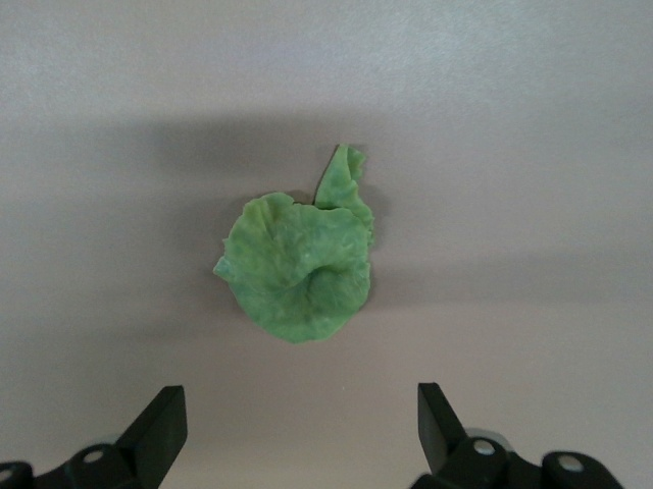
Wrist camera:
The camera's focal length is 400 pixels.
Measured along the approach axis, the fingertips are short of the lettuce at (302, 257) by 7.7 centimeters.
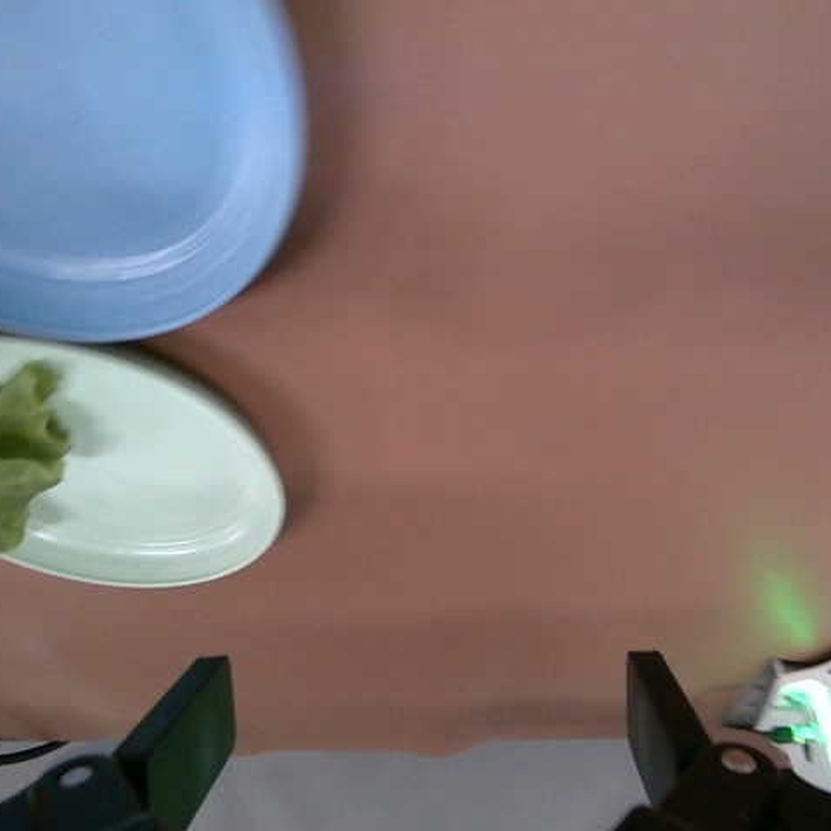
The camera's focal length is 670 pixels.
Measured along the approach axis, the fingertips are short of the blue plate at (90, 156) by 9.6 centimeters.
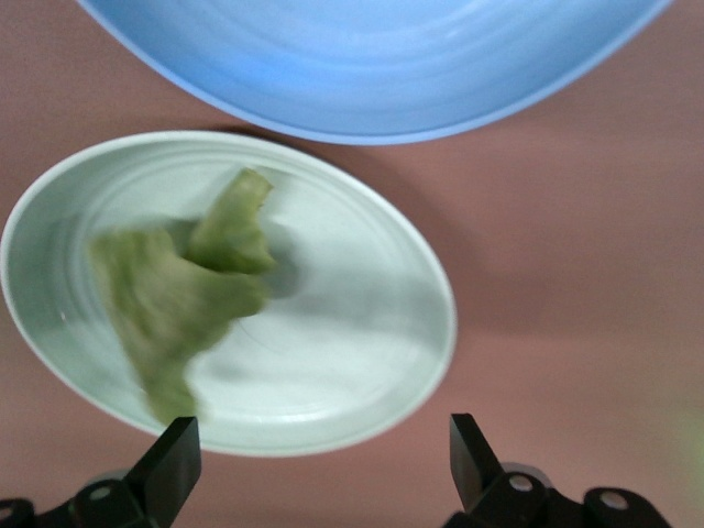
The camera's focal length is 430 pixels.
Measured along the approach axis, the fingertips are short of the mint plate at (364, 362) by 6.1 centimeters.
